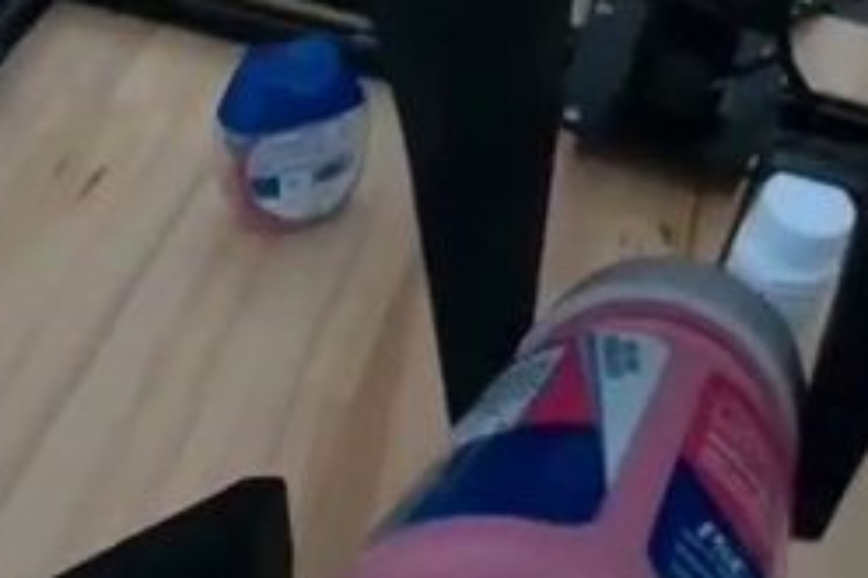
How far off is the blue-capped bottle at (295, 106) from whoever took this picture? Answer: 524 millimetres
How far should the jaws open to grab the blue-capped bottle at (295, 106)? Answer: 66 millimetres
